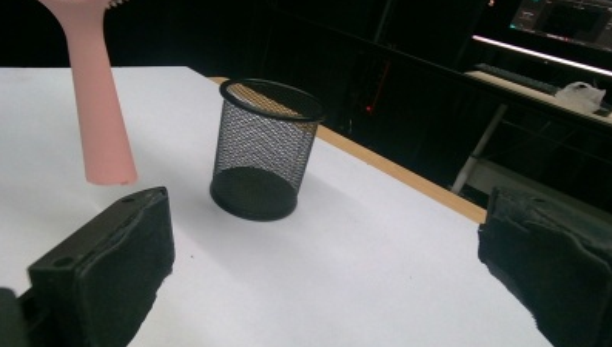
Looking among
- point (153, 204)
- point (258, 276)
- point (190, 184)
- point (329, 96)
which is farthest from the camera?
point (329, 96)

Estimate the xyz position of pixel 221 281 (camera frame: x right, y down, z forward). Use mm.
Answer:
(-57, 72, 221)

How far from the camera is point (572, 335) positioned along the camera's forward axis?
0.064m

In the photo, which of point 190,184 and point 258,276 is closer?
point 258,276

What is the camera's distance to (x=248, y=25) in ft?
4.430

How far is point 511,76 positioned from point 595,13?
0.328 m

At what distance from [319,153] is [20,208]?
1.023 ft

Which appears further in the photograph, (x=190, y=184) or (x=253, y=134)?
(x=190, y=184)

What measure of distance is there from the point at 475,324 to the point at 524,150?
5.190 feet

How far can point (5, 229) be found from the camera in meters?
0.212

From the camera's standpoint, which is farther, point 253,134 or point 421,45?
point 421,45

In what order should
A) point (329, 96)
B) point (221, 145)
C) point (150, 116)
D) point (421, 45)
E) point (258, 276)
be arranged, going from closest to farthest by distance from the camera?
point (258, 276), point (221, 145), point (150, 116), point (421, 45), point (329, 96)

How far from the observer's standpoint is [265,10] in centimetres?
139.6

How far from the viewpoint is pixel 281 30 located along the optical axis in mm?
1520

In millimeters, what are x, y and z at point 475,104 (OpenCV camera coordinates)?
(771, -315, 1541)

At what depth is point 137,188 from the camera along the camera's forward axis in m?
0.283

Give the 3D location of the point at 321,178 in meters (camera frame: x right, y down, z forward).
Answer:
(0.017, 0.005, 0.386)

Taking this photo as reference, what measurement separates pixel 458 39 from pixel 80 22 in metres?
1.509

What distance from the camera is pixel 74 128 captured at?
339 mm

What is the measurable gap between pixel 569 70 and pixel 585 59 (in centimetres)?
5.3

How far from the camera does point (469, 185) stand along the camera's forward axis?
1.674 metres

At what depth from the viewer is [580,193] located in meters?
1.475

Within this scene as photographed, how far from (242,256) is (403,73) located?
1.746 meters
